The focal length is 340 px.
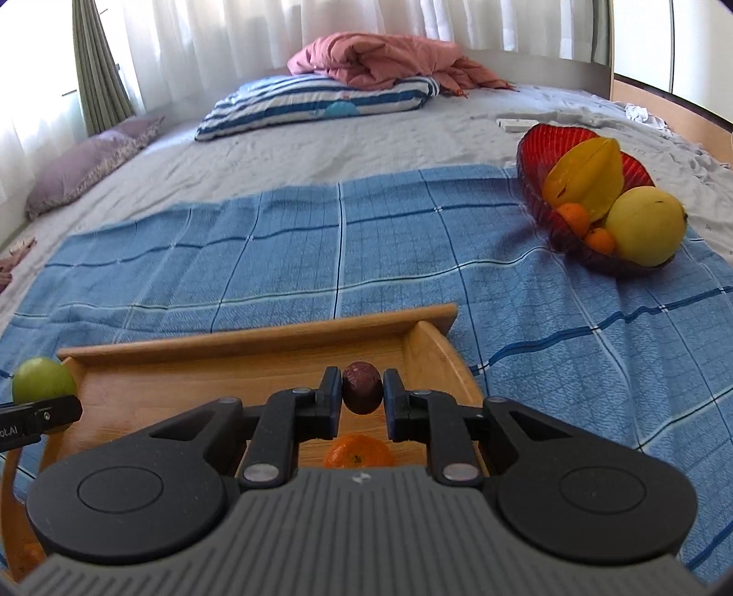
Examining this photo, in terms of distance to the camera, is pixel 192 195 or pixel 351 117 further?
pixel 351 117

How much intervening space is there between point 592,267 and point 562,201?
0.244 ft

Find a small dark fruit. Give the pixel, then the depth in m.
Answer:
(361,393), 0.121 m

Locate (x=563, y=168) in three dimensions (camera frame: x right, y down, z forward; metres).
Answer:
(0.215, -0.132, 0.302)

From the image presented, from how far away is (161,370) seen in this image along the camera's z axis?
0.238 meters

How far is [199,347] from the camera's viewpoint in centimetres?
23.8

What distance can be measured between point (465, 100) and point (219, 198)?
76.6 centimetres

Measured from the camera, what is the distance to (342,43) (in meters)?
0.724

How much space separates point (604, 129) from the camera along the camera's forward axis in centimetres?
62.8

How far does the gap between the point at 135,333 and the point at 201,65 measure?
1.397 m

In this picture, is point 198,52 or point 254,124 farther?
point 198,52

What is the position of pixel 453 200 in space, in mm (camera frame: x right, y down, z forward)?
(108, -108, 385)

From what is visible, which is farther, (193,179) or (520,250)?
(193,179)

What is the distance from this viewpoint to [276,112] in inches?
32.14

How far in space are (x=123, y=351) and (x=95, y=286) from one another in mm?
186

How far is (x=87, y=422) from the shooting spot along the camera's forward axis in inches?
7.93

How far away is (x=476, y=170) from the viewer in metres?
0.419

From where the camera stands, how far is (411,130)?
0.658 m
